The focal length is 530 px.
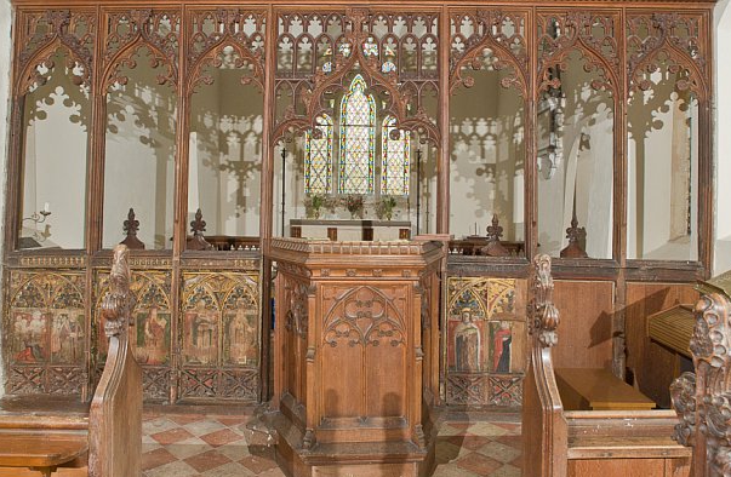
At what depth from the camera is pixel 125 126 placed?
6.73 metres

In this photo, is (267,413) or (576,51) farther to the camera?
(576,51)

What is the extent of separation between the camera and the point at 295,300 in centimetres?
334

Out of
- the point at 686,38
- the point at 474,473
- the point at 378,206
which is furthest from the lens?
the point at 378,206

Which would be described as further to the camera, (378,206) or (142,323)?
(378,206)

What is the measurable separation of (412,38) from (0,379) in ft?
15.4

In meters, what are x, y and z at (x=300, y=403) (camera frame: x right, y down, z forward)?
(-0.40, 1.00, 3.30)

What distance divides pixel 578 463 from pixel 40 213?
5477 millimetres

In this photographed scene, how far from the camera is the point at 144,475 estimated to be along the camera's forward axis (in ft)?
11.2

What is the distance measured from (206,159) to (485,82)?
527cm

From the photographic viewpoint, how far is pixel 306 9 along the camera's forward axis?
4.73 metres

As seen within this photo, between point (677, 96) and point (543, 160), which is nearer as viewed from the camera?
point (677, 96)

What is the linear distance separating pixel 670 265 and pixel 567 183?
2.88 metres

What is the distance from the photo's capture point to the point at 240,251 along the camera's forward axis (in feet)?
15.7

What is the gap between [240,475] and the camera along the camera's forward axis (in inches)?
136

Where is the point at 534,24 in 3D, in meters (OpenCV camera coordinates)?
(1.48, -1.89, 4.60)

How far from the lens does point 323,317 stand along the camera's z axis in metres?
3.08

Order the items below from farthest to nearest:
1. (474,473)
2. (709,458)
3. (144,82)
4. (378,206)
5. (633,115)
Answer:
(378,206), (144,82), (633,115), (474,473), (709,458)

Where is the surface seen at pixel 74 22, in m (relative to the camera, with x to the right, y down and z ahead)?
(-2.61, -1.95, 4.64)

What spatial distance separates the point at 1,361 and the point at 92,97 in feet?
8.00

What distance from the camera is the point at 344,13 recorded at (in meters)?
4.70

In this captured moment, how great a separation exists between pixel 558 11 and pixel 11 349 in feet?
18.5

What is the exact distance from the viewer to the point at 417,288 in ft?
10.5
